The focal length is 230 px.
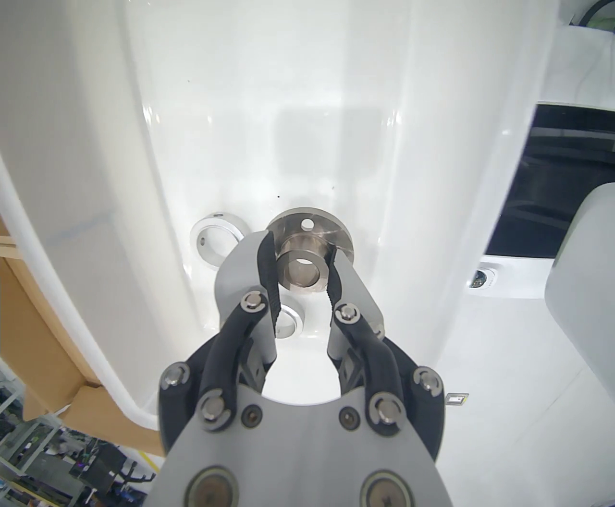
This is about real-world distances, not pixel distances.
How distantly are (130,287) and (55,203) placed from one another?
0.310 feet

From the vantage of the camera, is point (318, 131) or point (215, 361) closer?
point (215, 361)

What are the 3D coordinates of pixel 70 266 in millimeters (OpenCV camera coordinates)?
(-168, 7, 158)

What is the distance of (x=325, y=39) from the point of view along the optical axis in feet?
0.405

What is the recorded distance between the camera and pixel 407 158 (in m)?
0.147

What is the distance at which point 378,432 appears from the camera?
2.17 inches

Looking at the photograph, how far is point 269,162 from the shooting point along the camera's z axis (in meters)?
0.159

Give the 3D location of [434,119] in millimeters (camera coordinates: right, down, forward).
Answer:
(82, -83, 134)

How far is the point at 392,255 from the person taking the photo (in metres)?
0.181

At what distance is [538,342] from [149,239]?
1610 millimetres

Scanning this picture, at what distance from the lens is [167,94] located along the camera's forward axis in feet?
0.482

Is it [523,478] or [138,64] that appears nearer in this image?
[138,64]

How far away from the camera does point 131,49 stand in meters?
0.137

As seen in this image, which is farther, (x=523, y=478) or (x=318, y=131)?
(x=523, y=478)

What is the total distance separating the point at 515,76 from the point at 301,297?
0.209 metres

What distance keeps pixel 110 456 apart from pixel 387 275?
3997mm

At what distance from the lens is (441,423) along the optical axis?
2.44 inches

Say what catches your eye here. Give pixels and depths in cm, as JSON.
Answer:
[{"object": "white tray", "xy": [337, 121], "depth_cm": 14.2}, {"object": "flanged metal bushing", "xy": [298, 275], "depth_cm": 13.6}]
